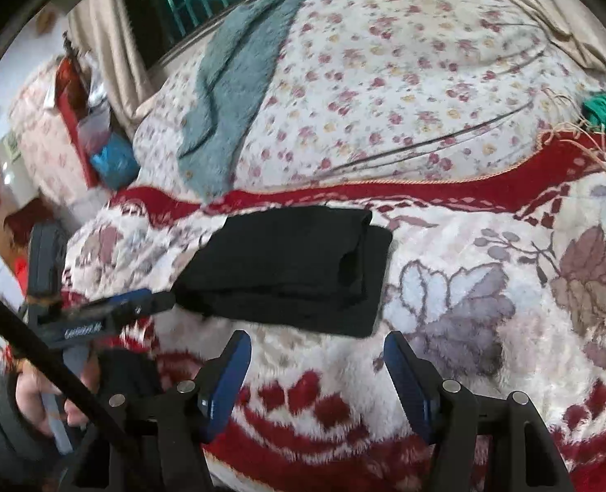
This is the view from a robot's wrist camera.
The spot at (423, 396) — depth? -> 63 millimetres
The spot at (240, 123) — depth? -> 581 millimetres
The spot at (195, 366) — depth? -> 227 millimetres
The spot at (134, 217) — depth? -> 646 millimetres
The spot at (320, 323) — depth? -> 205 millimetres
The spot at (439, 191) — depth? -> 388 millimetres
